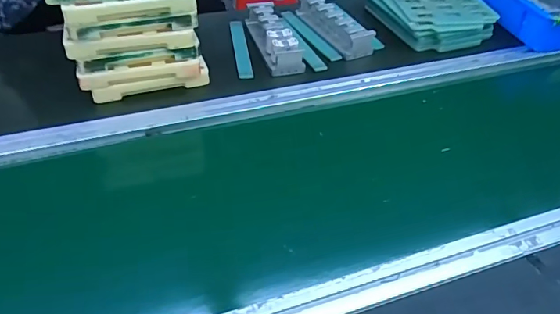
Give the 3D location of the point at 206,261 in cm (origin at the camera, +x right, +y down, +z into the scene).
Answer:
(-19.0, 26.8, 116.2)

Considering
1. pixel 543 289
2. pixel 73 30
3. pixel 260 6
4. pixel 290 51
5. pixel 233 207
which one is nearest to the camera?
pixel 543 289

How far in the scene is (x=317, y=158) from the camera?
117.7cm

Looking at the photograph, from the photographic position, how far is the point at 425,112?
109.5 cm

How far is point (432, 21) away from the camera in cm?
84.1

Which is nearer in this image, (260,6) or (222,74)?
(222,74)

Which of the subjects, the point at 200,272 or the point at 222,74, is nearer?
the point at 222,74

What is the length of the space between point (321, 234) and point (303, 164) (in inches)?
7.63

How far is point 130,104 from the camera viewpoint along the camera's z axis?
2.338 feet

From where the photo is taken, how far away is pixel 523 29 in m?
0.89

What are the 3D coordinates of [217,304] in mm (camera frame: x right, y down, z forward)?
(-166, 388, 1194)

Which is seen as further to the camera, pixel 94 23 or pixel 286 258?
pixel 286 258

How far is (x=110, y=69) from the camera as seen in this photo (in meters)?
0.66

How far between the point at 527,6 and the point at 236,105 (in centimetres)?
59.9

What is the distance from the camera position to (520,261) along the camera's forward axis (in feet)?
1.68

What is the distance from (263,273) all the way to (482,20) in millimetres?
800

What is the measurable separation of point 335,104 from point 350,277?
0.35 meters

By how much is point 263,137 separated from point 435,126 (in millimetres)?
426

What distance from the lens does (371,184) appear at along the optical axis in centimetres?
117.3

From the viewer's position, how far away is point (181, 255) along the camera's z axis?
3.746ft

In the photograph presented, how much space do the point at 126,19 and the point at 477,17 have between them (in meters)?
0.64

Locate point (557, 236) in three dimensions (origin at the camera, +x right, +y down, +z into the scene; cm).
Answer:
(32.9, 9.4, 54.0)

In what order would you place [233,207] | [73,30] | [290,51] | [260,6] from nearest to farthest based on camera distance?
[73,30] < [290,51] < [260,6] < [233,207]
